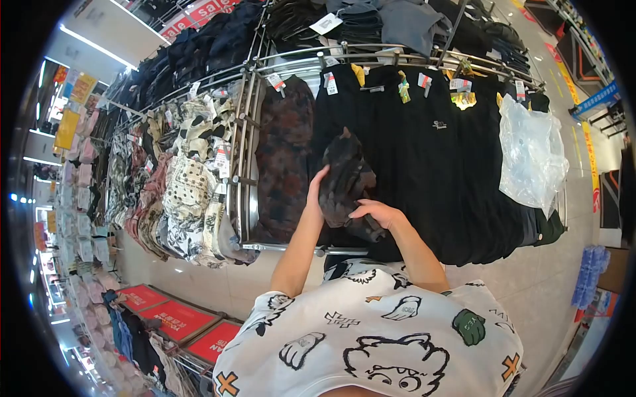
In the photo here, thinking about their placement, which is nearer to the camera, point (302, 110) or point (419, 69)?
point (419, 69)

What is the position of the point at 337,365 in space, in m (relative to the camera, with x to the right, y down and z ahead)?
(0.015, 0.198, 0.173)

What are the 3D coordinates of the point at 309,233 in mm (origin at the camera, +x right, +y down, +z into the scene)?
(-37, 93, 484)

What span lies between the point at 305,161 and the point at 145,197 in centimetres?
84.3

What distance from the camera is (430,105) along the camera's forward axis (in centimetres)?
60.4

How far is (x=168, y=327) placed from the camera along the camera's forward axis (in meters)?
1.003

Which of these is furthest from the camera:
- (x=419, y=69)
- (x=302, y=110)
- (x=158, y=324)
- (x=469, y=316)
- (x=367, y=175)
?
(x=158, y=324)

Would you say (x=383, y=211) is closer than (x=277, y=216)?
Yes

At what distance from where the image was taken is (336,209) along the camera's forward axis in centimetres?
46.0

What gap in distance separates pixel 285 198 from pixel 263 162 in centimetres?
17.1

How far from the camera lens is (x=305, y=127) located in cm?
75.1

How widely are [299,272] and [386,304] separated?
21.2 centimetres

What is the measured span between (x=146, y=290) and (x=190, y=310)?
0.861m

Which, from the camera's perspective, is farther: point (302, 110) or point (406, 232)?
point (302, 110)

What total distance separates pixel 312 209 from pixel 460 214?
483mm

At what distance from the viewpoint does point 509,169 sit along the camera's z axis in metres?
0.551

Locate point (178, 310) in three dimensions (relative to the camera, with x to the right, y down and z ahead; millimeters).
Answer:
(-1410, 1122, 1336)

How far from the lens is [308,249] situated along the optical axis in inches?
18.71

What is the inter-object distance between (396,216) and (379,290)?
177mm

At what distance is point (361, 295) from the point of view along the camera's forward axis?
0.394 m

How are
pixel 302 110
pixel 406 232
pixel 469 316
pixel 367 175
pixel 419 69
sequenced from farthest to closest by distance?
pixel 302 110 > pixel 419 69 > pixel 367 175 > pixel 406 232 > pixel 469 316

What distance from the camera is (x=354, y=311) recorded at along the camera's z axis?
336mm

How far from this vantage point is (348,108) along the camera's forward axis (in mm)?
710
